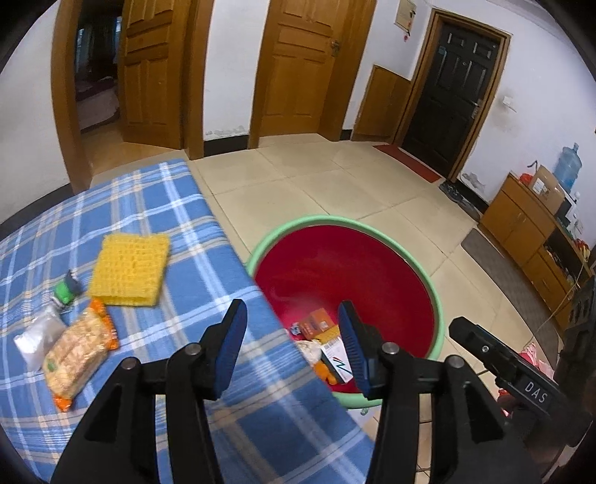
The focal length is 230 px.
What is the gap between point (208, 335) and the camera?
0.083m

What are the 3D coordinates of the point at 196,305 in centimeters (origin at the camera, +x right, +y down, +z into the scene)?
(-8.3, 5.0, 17.6)

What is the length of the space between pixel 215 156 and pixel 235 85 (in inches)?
20.86

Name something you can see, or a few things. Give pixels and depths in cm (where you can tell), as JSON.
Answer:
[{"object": "yellow waffle sponge", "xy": [130, 268], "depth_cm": 16.7}, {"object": "green-capped bottle", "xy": [67, 290]}, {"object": "wooden cabinet", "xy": [529, 231]}, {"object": "white box", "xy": [341, 363], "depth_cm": 37.0}, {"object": "white bag", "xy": [37, 339]}, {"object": "blue plaid table", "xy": [186, 223], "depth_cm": 23.4}]

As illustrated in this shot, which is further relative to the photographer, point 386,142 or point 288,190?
point 386,142

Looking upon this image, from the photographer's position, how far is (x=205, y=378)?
0.063m

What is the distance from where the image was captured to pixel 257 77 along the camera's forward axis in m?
1.217

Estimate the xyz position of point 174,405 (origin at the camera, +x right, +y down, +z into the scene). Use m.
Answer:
(-0.035, 0.045, 0.047)

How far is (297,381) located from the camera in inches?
5.91

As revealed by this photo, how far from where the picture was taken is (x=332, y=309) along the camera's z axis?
0.438 meters

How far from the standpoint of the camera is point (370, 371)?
6.8cm

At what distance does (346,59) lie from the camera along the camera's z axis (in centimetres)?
148.9

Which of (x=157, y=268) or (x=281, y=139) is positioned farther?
(x=281, y=139)

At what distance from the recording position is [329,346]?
0.388m

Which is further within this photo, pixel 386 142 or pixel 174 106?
pixel 386 142

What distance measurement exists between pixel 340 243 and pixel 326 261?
0.041m

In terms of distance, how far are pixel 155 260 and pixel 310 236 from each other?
0.204 meters

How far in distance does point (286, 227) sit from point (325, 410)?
0.690 feet
